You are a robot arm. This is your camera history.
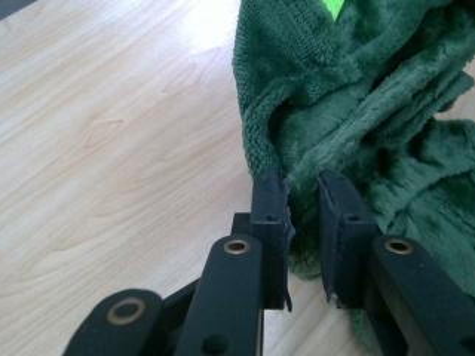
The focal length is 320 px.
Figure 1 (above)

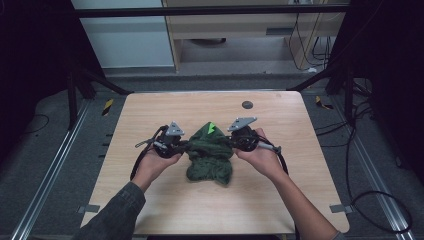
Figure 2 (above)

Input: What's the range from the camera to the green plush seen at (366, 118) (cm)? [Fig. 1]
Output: 10.7 centimeters.
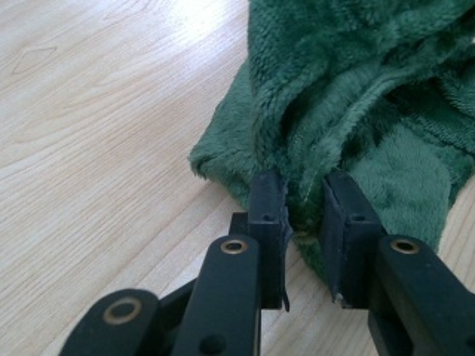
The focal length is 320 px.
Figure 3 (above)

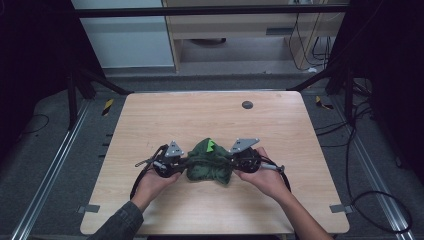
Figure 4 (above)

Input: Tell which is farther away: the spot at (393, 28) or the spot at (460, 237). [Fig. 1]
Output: The spot at (460, 237).
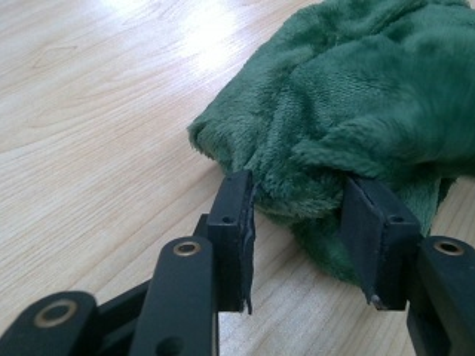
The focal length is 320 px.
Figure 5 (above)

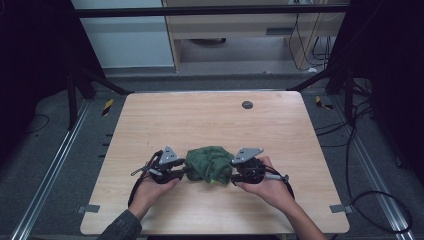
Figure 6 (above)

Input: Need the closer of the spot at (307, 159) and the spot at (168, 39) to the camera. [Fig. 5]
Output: The spot at (307, 159).
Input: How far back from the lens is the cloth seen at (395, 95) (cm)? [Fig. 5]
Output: 8.9 centimeters.
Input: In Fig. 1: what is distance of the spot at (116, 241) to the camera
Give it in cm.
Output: 20.2 centimeters.
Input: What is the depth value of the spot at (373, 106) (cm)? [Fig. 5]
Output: 8.9 centimeters.
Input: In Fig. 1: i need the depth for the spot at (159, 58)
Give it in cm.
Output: 27.2 centimeters.
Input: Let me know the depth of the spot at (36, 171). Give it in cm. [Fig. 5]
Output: 18.2 centimeters.
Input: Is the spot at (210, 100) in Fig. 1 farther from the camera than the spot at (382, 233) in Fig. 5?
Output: Yes.
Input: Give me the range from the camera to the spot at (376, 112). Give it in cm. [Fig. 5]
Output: 8.7 centimeters.
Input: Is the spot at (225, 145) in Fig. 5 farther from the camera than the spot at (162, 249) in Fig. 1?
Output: No.
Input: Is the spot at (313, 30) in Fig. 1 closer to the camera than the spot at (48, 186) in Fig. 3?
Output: Yes.
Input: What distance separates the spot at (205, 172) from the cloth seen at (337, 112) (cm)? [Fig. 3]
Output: 5.6 centimeters.
